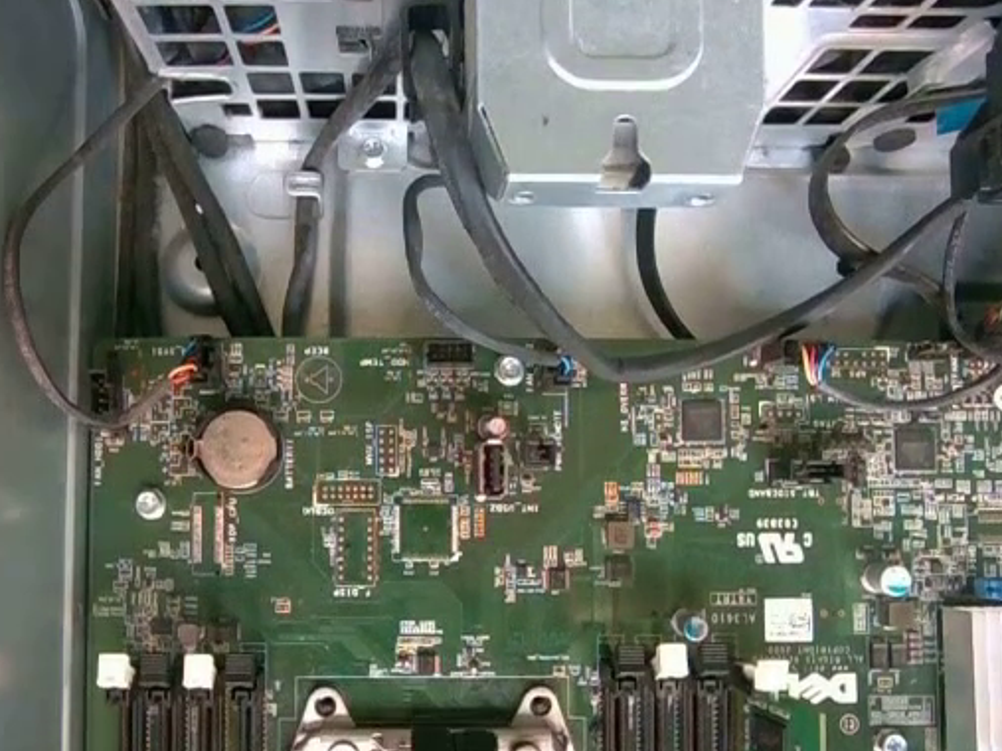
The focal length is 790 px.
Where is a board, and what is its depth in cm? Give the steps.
Position in the image: (457, 538)
Opposite edges: (89, 613), (940, 635)
Apparent size = √((940 - 89)² + (635 - 613)²) = 851 px
True size ≈ 22.5 cm
Distance = focal length × true size / apparent size = 790 × 22.5 / 851 = 20.9 cm
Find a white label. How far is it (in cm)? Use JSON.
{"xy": [791, 617], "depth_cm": 20.7}
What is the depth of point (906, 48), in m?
0.183
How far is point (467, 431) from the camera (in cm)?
20.8
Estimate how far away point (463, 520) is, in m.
0.207
